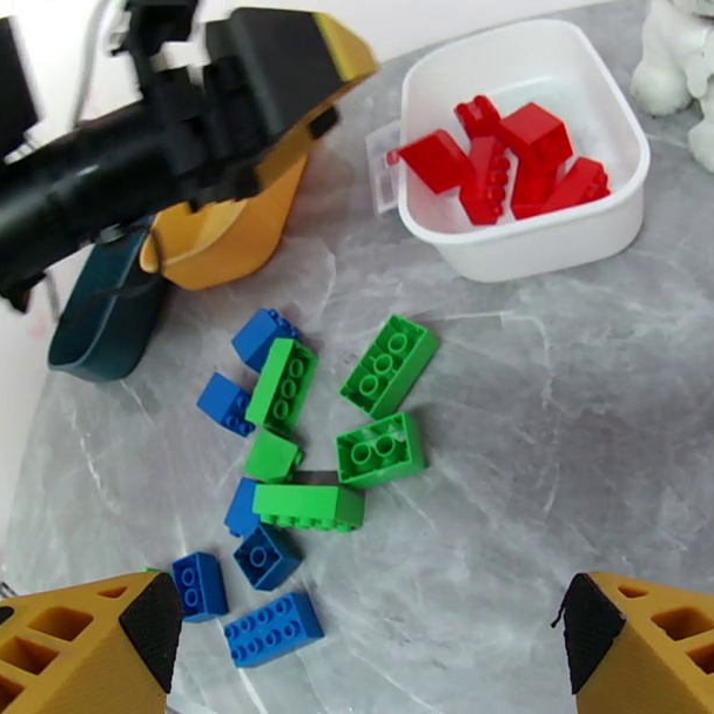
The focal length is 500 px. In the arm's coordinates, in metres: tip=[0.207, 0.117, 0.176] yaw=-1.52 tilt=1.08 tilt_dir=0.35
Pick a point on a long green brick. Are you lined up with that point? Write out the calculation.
Long green brick: pixel (402, 350)
Going straight down, the gripper lands at: (536, 602)
Error right in the image ≈ -0.061 m
Error up in the image ≈ 0.157 m
Image right, in the arm's axes = (cos(yaw), sin(yaw)) = (cos(-1.52), sin(-1.52)) = (0.051, -0.999)
Image up, in the arm's axes = (-sin(yaw), cos(yaw)) = (0.999, 0.051)
Move = error right * image right + error up * image up = -0.061 * (0.051, -0.999) + 0.157 * (0.999, 0.051) = (0.154, 0.069) m
Goal = tip + move = (0.207, 0.117) + (0.154, 0.069) = (0.361, 0.186) m
Length of the move = sqrt(0.154^2 + 0.069^2) = 0.169 m
Lined up (within 0.02 m)? 0.169 >= 0.02, so no
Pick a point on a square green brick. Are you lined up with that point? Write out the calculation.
Square green brick: pixel (382, 452)
Going straight down, the gripper lands at: (536, 602)
Error right in the image ≈ -0.078 m
Error up in the image ≈ 0.095 m
Image right, in the arm's axes = (cos(yaw), sin(yaw)) = (cos(-1.52), sin(-1.52)) = (0.051, -0.999)
Image up, in the arm's axes = (-sin(yaw), cos(yaw)) = (0.999, 0.051)
Move = error right * image right + error up * image up = -0.078 * (0.051, -0.999) + 0.095 * (0.999, 0.051) = (0.091, 0.083) m
Goal = tip + move = (0.207, 0.117) + (0.091, 0.083) = (0.298, 0.200) m
Length of the move = sqrt(0.091^2 + 0.083^2) = 0.123 m
Lined up (within 0.02 m)? 0.123 >= 0.02, so no
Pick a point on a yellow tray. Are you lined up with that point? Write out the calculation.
Yellow tray: pixel (219, 243)
Going straight down, the gripper lands at: (536, 602)
Error right in the image ≈ -0.209 m
Error up in the image ≈ 0.291 m
Image right, in the arm's axes = (cos(yaw), sin(yaw)) = (cos(-1.52), sin(-1.52)) = (0.051, -0.999)
Image up, in the arm's axes = (-sin(yaw), cos(yaw)) = (0.999, 0.051)
Move = error right * image right + error up * image up = -0.209 * (0.051, -0.999) + 0.291 * (0.999, 0.051) = (0.280, 0.224) m
Goal = tip + move = (0.207, 0.117) + (0.280, 0.224) = (0.487, 0.341) m
Length of the move = sqrt(0.280^2 + 0.224^2) = 0.359 m
Lined up (within 0.02 m)? 0.359 >= 0.02, so no
